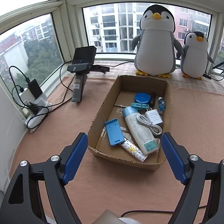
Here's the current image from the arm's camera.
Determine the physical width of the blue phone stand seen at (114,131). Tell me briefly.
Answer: About 0.038 m across.
